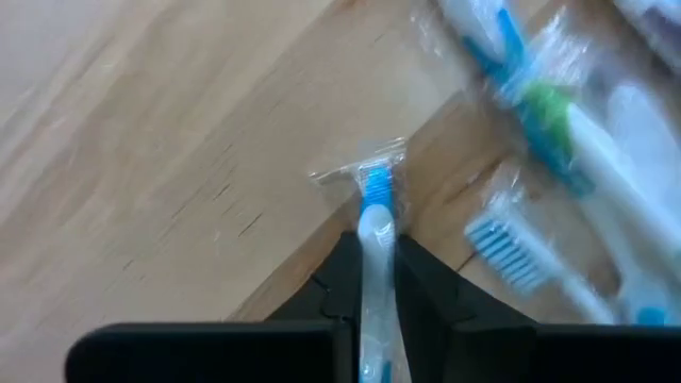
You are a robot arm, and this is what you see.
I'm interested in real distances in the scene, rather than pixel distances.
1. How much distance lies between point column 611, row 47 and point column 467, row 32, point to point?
4.2 centimetres
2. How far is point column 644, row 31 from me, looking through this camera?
9.7 centimetres
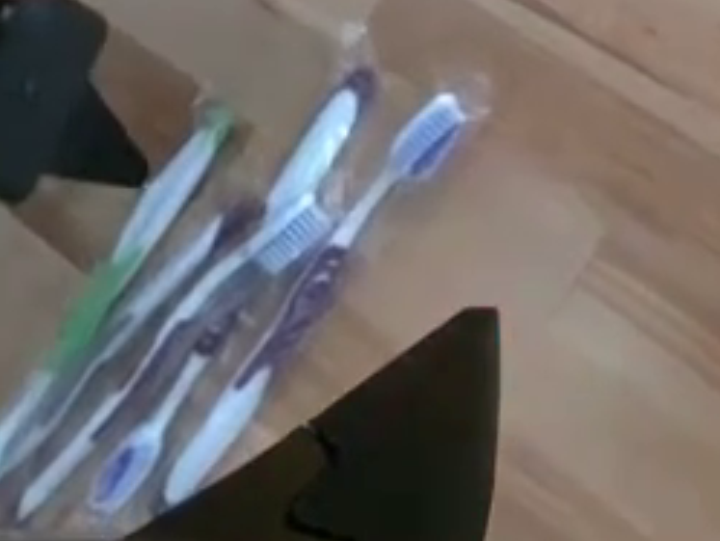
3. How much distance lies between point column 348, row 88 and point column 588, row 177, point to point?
9.7 centimetres
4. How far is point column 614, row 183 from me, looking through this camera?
29.6 centimetres
